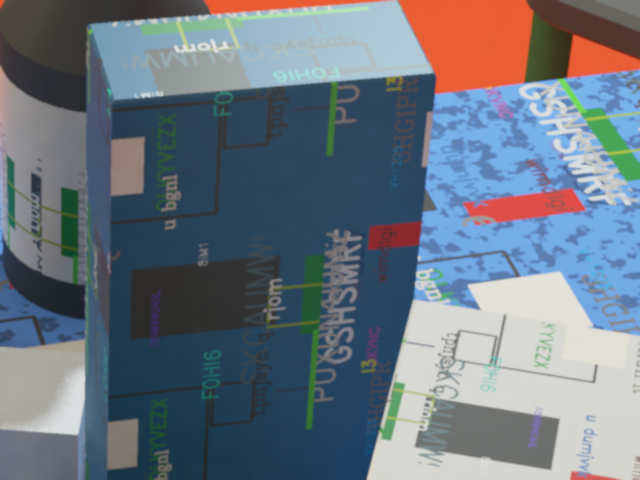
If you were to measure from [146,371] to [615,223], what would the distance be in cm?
27.6

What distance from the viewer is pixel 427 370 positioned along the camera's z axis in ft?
1.894

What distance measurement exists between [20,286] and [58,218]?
41mm

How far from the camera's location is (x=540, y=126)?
0.975 metres

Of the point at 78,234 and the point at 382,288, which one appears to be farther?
the point at 78,234

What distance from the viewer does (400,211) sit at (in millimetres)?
690

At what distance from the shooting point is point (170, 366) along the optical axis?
2.308 feet

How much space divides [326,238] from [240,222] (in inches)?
1.01

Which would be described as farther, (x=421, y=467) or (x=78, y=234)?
(x=78, y=234)

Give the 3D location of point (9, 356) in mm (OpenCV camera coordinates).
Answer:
(-97, 36, 791)

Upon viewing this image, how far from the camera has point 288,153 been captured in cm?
66.9

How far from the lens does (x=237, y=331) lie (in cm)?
70.2

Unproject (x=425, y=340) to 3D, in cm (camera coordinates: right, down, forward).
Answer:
(2.4, 2.3, 58.6)

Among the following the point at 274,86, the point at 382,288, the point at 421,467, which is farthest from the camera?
the point at 382,288

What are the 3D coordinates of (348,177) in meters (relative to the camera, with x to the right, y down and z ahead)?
(0.008, -0.017, 0.679)

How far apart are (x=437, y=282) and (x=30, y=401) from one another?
17.8 centimetres

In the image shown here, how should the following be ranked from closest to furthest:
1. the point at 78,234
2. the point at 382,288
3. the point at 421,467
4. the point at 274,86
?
the point at 421,467 → the point at 274,86 → the point at 382,288 → the point at 78,234

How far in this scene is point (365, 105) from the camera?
66.6 centimetres

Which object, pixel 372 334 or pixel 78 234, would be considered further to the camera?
pixel 78 234

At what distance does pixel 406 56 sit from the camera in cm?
67.2

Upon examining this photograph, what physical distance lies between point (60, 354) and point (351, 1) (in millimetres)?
1711

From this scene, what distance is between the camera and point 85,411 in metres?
0.754

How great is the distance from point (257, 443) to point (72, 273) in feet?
0.484
